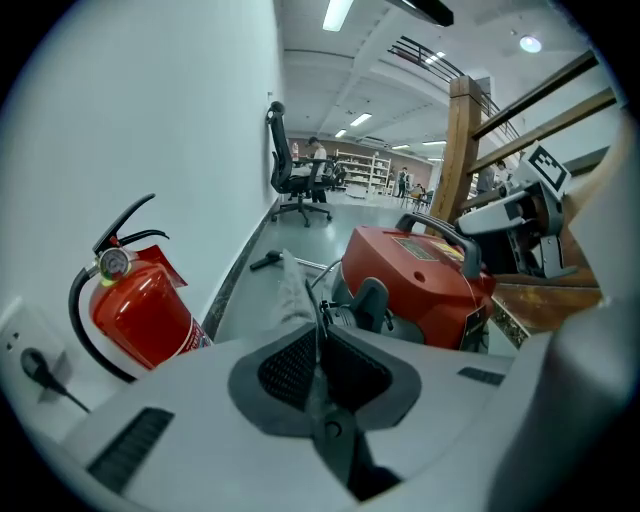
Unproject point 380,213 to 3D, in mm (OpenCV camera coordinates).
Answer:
(1013, -641, 2345)

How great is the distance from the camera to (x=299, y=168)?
1.294 m

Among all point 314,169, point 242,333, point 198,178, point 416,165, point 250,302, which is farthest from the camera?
point 416,165

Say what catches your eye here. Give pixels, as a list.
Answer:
- pale grey strip [290, 290]

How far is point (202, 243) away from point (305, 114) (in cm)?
558.7

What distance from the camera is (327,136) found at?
4.954m

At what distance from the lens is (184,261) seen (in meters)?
0.333

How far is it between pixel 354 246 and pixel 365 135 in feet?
21.161

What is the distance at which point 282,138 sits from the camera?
1.074 meters

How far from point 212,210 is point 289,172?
0.915 m

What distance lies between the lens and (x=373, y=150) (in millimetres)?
4914

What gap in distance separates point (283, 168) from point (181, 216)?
111.4 cm

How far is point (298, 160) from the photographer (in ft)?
5.181

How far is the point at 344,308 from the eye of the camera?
0.138 metres

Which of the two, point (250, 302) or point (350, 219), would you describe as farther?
point (350, 219)

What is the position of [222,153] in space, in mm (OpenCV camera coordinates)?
(-401, -411, 498)

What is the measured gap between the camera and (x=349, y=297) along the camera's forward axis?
0.181 m

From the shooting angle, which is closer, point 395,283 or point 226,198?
point 395,283
